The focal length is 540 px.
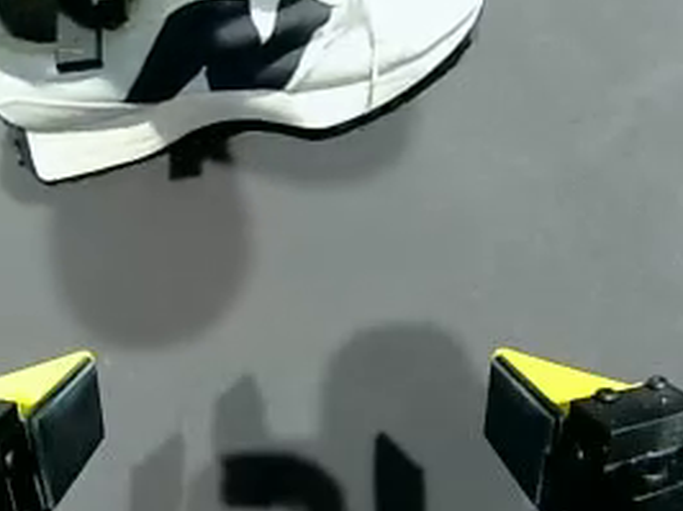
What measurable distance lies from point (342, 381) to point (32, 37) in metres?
0.215

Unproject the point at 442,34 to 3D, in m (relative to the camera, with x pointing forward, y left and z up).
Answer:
(0.270, -0.056, 0.116)

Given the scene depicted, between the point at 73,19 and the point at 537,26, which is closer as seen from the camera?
the point at 73,19

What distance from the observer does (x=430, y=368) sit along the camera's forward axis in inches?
9.70

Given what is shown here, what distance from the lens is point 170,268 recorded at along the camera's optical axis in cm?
25.8

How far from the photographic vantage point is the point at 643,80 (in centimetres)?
31.0

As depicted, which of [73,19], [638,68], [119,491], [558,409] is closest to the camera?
[558,409]

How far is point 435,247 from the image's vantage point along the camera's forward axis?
0.876 feet

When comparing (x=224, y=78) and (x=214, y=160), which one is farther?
(x=214, y=160)

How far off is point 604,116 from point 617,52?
61 millimetres

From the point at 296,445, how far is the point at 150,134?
167 mm

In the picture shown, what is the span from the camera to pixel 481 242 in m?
0.268

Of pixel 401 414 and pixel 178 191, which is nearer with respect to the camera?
pixel 401 414

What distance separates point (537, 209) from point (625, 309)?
0.072 metres

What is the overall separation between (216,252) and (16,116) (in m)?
0.118

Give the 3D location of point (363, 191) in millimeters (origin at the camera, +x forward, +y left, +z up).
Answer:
(276, -11, 33)

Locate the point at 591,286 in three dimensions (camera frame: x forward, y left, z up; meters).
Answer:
(0.262, -0.130, -0.020)

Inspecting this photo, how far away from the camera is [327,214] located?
0.271 metres

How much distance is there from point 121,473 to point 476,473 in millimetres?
159

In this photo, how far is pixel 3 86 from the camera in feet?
0.659

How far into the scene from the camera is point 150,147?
267 millimetres

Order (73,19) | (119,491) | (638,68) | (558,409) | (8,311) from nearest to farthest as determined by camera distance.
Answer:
(558,409)
(73,19)
(119,491)
(8,311)
(638,68)

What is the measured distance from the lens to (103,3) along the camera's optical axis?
16.2cm
